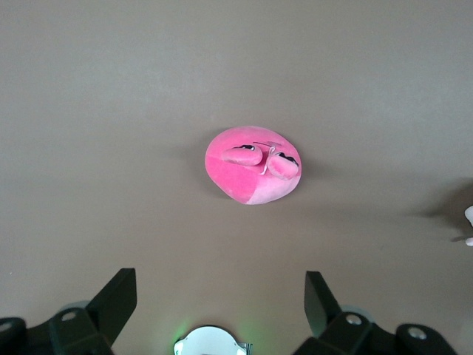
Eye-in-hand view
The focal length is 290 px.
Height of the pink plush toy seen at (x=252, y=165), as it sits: 18.6 centimeters
